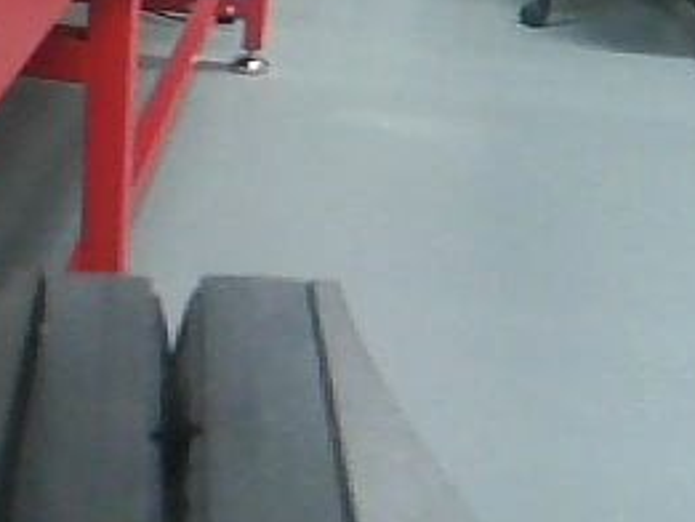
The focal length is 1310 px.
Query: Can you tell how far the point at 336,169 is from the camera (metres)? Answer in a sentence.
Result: That's 2.32 m.
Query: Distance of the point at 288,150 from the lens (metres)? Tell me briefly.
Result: Close to 2.36 m.
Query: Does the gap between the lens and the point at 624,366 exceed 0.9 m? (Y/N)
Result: Y.
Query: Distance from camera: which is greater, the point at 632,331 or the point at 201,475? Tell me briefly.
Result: The point at 632,331, by depth.
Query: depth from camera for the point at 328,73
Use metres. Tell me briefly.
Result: Somewhere near 2.70 m.
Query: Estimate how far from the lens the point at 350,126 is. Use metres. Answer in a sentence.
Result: It's roughly 2.47 m from the lens.
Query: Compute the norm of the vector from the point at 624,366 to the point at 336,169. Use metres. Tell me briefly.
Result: ~0.65 m
